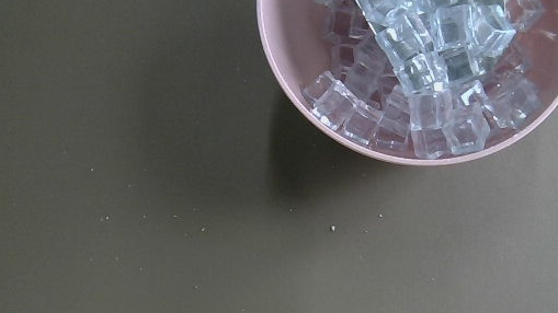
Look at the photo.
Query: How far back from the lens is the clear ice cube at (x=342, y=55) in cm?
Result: ~36.5 cm
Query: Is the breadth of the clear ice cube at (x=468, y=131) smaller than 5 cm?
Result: yep
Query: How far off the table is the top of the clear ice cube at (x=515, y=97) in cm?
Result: ~8.1 cm
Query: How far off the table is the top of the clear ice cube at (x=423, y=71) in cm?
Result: ~8.7 cm
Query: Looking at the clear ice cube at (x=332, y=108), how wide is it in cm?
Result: ~2.7 cm
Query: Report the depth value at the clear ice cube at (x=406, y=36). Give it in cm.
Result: ~30.5 cm
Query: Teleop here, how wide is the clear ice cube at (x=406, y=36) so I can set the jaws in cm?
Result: ~2.8 cm
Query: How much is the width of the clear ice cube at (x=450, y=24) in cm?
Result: ~2.0 cm
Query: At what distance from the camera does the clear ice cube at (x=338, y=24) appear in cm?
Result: ~36.3 cm
